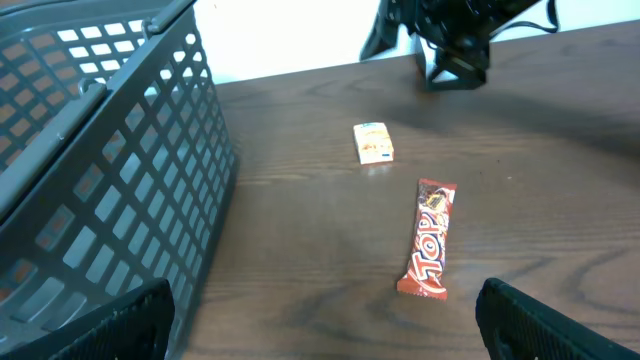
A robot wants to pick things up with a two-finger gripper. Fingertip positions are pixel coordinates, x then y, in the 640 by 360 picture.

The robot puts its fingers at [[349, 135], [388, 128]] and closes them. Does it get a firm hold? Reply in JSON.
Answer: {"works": true}

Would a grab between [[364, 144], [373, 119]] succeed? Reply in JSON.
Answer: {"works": false, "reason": "finger_hits_object"}

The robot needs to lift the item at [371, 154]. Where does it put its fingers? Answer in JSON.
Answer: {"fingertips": [[351, 148], [395, 141]]}

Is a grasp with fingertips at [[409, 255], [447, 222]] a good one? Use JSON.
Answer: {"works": false, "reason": "too_narrow"}

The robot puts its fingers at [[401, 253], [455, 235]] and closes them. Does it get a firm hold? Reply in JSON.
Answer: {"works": true}

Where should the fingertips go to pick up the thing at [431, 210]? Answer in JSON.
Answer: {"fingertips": [[406, 232], [454, 240]]}

